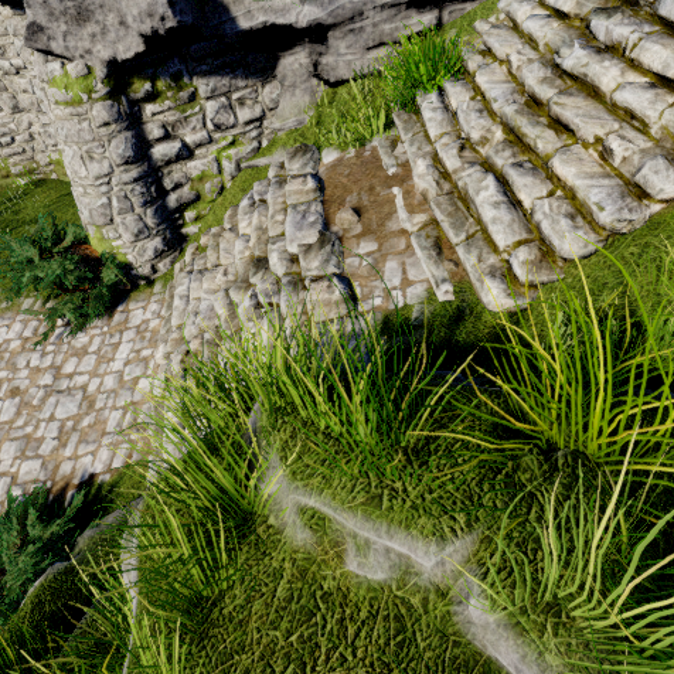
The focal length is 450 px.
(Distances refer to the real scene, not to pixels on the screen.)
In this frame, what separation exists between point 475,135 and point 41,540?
6.74m

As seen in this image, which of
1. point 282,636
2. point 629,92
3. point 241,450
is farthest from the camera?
point 629,92

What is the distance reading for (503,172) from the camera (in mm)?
4633

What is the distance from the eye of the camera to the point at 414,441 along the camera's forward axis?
2.15 meters

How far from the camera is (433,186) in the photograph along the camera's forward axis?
208 inches

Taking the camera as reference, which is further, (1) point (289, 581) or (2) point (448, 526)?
(1) point (289, 581)

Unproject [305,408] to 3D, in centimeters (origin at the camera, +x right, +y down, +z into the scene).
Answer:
(-18, 41, 255)

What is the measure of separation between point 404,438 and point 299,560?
76cm

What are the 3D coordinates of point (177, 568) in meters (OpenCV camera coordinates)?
(-0.86, 1.25, 2.38)

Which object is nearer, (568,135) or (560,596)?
(560,596)

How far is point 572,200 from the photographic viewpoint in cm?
411

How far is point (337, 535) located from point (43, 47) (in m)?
7.85

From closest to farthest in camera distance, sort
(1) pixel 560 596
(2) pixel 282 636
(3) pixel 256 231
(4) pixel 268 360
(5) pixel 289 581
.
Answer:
(1) pixel 560 596, (2) pixel 282 636, (5) pixel 289 581, (4) pixel 268 360, (3) pixel 256 231

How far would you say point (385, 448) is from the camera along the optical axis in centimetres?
213

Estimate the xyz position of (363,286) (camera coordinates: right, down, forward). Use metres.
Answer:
(0.28, -0.54, 4.96)

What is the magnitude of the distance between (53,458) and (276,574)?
590 cm

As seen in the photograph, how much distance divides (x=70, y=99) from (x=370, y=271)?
17.8ft

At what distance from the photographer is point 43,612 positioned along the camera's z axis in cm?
407

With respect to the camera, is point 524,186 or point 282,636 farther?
point 524,186

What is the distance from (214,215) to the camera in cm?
834

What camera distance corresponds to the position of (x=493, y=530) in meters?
1.84

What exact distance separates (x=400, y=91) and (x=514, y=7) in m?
1.64

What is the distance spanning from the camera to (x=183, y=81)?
720cm
